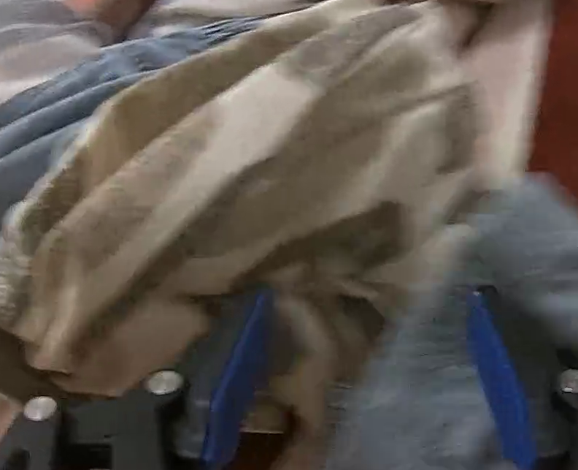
Could you estimate how far the spot at pixel (316, 292) is from the camera? Round it.

Approximately 18 cm

What's the camera depth reading for the spot at pixel (320, 127)? Round it.

Approximately 15 cm

What's the spatial distance between the spot at pixel (71, 108) and the spot at pixel (109, 267)? Round it.

Approximately 9 cm

how far apart the spot at pixel (230, 160) and the spot at pixel (110, 362)
Round it.

Approximately 7 cm

Can you measure the spot at pixel (6, 11) to the spot at pixel (316, 292)? Round it.

Approximately 32 cm

The spot at pixel (6, 11) or the spot at pixel (71, 108), farther from camera?

The spot at pixel (6, 11)

Is the spot at pixel (109, 267) more distant from the camera than 20 cm? Write 1 for yes and 0 for no.

0

